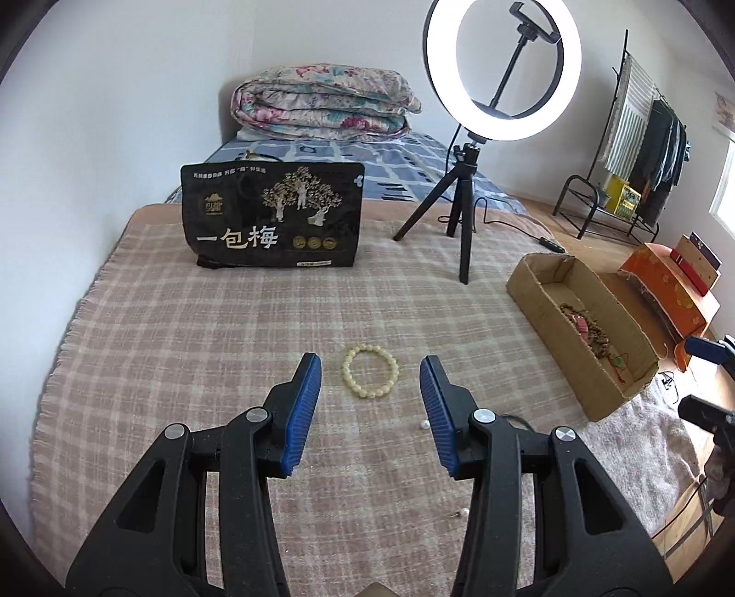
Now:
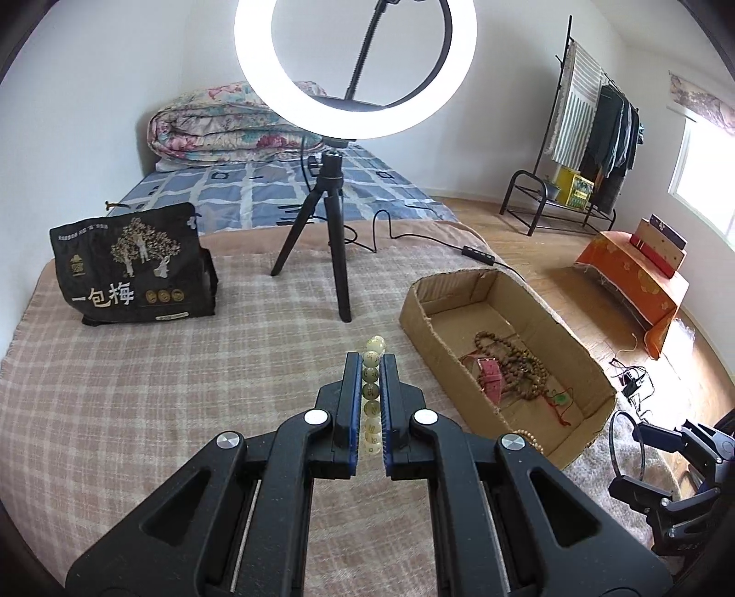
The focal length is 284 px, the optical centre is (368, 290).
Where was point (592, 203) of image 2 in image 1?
[638, 214]
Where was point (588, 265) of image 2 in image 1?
[631, 273]
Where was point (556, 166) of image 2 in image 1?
[608, 174]
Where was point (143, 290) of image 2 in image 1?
[291, 236]
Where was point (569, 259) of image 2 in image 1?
[614, 266]
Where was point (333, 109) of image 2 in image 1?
[484, 113]
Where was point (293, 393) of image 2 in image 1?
[438, 333]
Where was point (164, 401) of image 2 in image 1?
[320, 335]
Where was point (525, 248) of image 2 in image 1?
[575, 250]
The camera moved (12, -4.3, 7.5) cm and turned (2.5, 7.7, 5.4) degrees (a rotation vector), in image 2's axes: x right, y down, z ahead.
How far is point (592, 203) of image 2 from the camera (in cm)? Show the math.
In image 1: (638, 214)
Lens distortion: too large to triangulate
Depth by eye ≈ 179.4 cm
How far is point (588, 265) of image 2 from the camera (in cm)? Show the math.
In image 1: (631, 273)
Lens distortion: too large to triangulate
Depth by eye ≈ 130.0 cm
